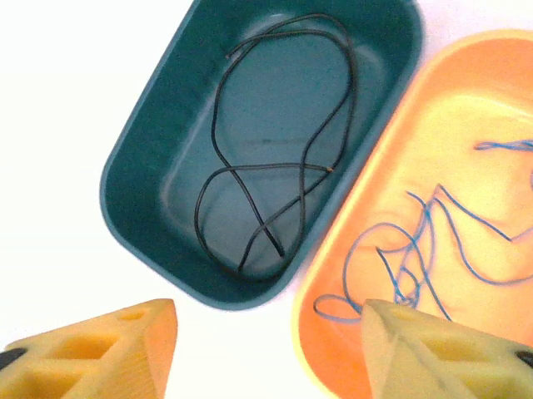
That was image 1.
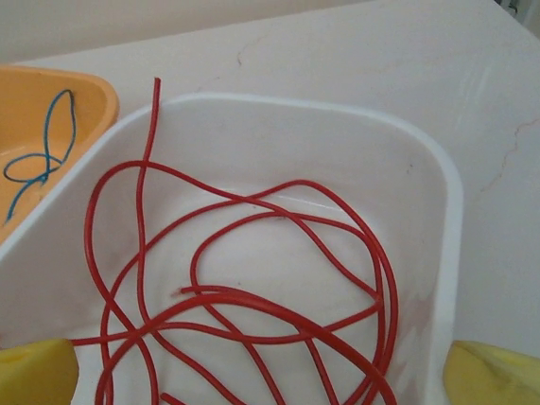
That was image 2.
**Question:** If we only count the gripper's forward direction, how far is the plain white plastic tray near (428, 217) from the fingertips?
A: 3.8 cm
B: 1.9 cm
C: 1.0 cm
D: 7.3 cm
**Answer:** D

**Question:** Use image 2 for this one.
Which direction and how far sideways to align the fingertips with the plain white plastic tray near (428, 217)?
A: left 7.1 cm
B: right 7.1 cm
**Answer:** B

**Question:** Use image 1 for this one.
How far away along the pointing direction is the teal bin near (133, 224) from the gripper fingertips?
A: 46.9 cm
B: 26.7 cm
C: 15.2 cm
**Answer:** C

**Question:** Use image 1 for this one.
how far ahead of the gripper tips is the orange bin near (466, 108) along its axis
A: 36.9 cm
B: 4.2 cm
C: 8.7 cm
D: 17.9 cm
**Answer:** D

